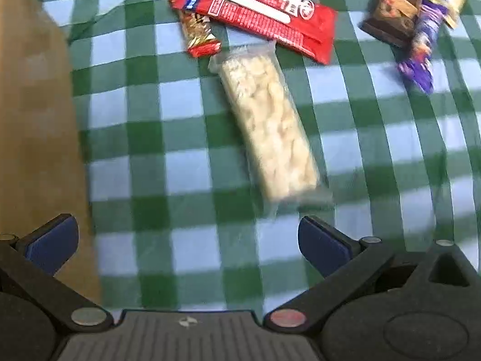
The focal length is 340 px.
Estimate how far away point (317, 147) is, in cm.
24.0
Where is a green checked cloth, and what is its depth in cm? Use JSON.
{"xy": [155, 150], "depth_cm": 24.9}
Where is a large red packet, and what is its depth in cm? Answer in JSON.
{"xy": [259, 11], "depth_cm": 26.1}
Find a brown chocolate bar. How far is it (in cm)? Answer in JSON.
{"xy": [398, 2], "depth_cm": 25.6}
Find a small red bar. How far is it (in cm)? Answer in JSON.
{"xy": [198, 34], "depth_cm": 25.9}
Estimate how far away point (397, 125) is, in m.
0.238
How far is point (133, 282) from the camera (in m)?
0.222
